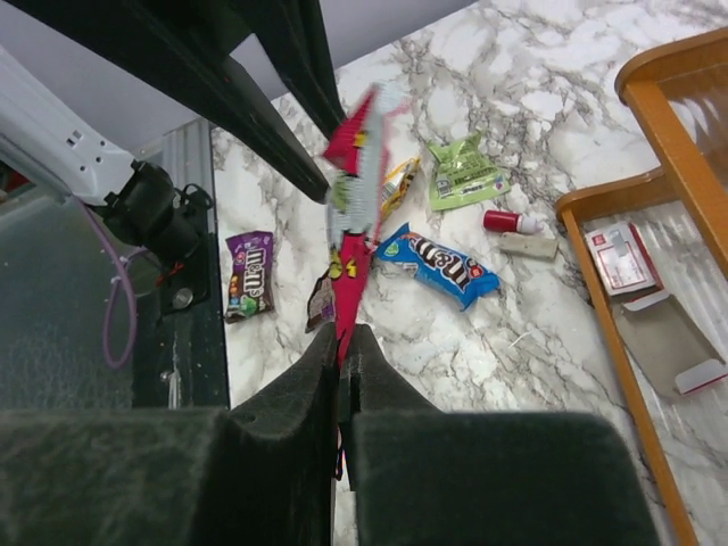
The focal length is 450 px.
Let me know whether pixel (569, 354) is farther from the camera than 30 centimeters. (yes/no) yes
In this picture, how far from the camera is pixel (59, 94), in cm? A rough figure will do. roughly 69 centimeters
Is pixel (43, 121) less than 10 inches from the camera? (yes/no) no
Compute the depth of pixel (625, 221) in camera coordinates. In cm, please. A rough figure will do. roughly 43 centimeters
